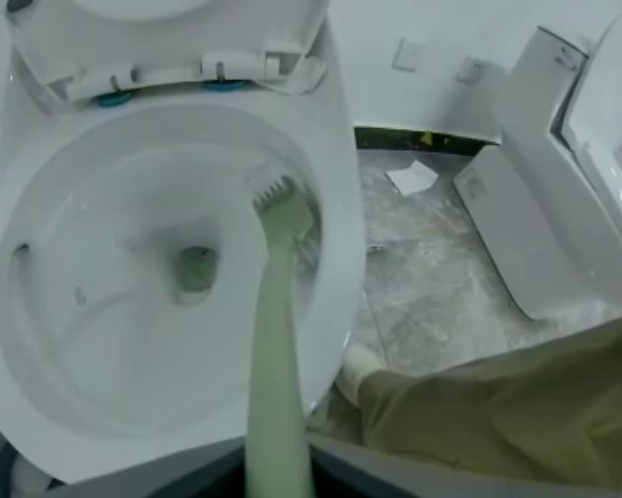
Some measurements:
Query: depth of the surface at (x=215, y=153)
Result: Approx. 32.9 cm
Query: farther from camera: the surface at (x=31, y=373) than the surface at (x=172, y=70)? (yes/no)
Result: No
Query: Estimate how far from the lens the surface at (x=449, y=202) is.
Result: Approx. 89.8 cm
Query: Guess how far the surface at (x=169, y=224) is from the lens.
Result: Approx. 37.5 cm
